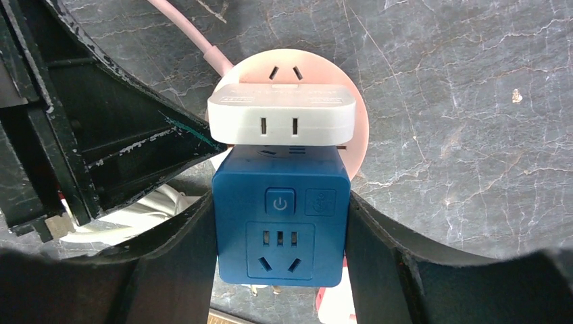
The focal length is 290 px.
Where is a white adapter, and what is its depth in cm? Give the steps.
Location: (263, 114)
Edge pixels: (208, 113), (354, 115)
Apparent size = sqrt((354 - 208)**2 + (115 - 113)**2) = 146 px
Real size ~ 6.3 cm
Distance = focal length * real size / apparent size = 290 * 6.3 / 146 = 12.5 cm
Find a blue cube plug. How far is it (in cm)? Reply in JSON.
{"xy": [281, 185], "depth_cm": 12.4}
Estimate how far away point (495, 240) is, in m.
0.23
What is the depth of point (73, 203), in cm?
11.2
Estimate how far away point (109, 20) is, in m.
0.19
